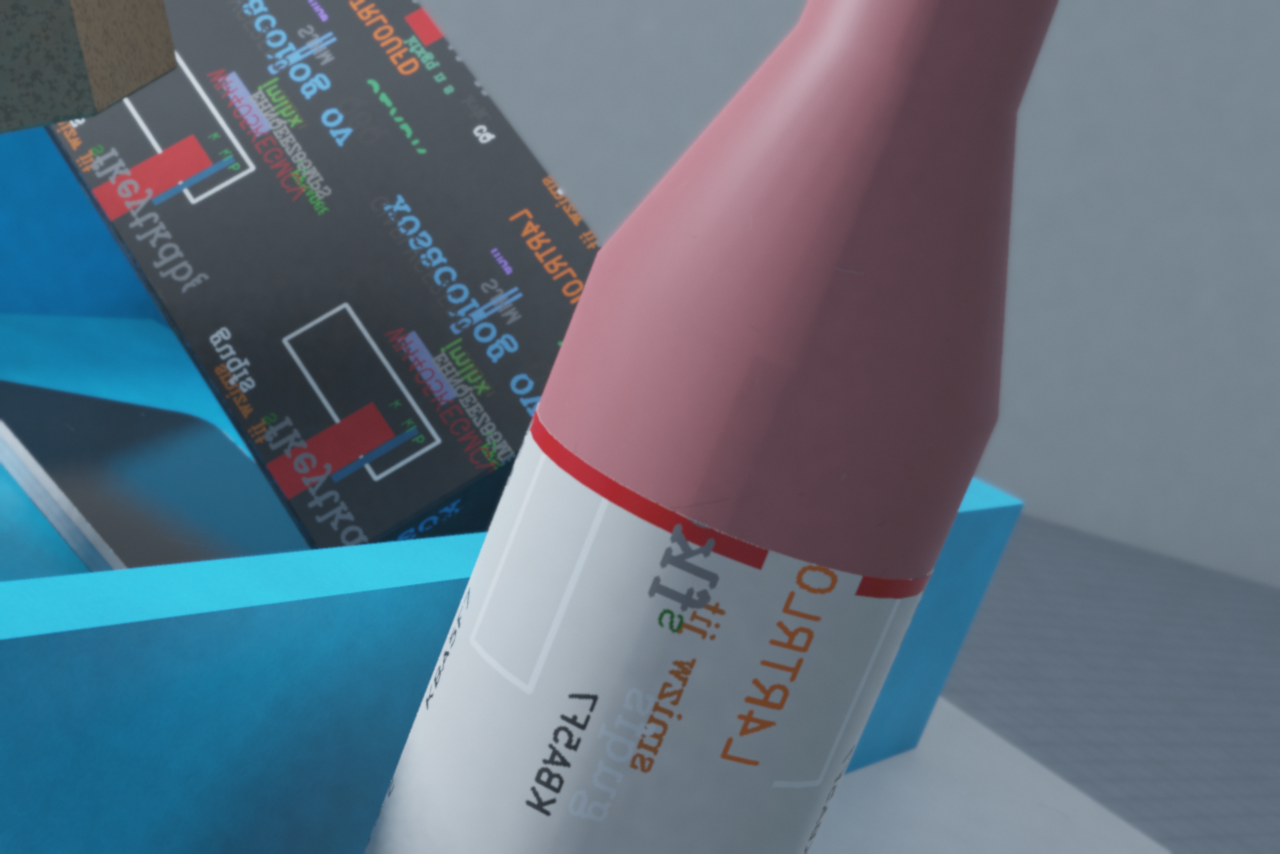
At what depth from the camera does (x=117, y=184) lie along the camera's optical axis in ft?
1.734

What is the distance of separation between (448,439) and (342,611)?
0.157 m

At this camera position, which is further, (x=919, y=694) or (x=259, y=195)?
(x=919, y=694)

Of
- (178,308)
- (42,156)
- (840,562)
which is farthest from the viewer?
(42,156)

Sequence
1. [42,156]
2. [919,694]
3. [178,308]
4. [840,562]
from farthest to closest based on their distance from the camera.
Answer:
[42,156]
[919,694]
[178,308]
[840,562]

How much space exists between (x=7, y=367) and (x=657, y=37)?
10.921 ft

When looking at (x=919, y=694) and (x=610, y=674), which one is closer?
(x=610, y=674)

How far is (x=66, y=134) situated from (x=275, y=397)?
9.1 cm

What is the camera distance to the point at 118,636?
29.4 centimetres

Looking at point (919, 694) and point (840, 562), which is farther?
point (919, 694)

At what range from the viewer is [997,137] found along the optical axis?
296mm

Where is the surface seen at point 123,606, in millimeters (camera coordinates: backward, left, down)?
(-299, 68, 24)

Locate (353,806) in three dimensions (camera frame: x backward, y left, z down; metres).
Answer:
(-0.367, 0.047, 0.062)

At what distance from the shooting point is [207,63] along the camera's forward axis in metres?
0.543

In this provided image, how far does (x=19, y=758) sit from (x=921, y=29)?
148 mm

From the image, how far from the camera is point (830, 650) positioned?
298 mm

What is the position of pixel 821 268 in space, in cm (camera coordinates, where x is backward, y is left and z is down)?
(-28.6, -2.3, -2.0)

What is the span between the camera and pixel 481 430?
1.618 feet

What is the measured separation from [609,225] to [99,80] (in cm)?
356.1

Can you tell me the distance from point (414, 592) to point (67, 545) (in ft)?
0.619

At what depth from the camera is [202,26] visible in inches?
21.56

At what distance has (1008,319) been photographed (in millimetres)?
4316

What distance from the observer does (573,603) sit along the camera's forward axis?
0.297 m
